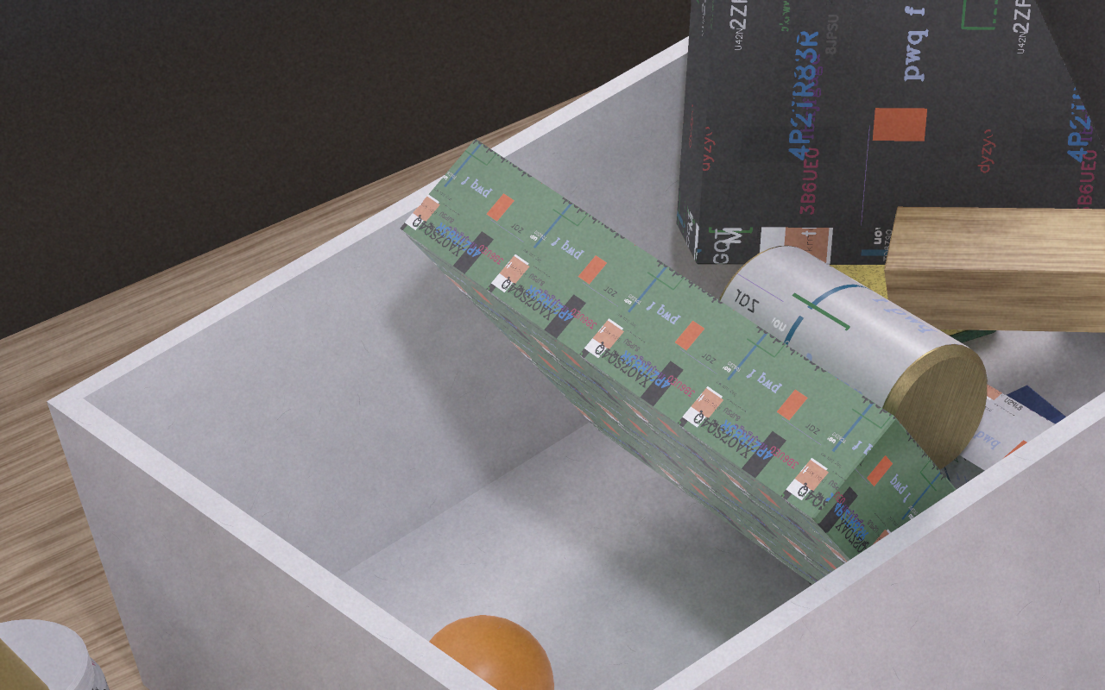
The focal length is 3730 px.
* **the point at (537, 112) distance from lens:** 7.2 ft
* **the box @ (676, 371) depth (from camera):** 5.1 ft
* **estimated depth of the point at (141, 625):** 5.8 ft
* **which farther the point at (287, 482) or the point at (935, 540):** the point at (287, 482)
